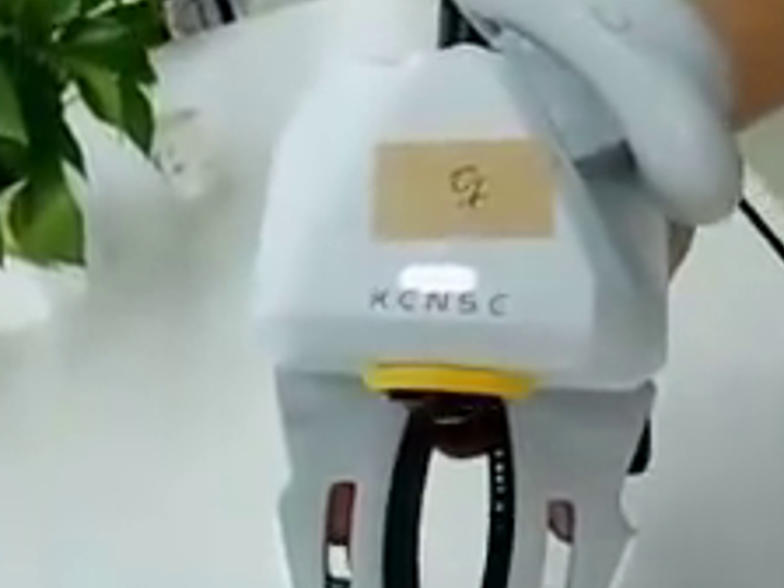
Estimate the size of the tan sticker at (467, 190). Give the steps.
Physical size ≈ 2.5 cm
Endpoints: (376, 190), (554, 190)
Size in pixels = 554 − 376 = 178 px
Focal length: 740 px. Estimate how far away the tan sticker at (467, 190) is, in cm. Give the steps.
Distance from the camera = focal length × physical size / size in pixels = 740 × 2.5 / 178 = 10.4 cm
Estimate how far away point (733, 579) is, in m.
0.279
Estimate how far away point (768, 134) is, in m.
2.140
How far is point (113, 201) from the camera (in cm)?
79.1
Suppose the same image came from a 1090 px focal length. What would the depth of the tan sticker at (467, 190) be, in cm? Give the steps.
Distance from the camera = focal length × physical size / size in pixels = 1090 × 2.5 / 178 = 15.3 cm
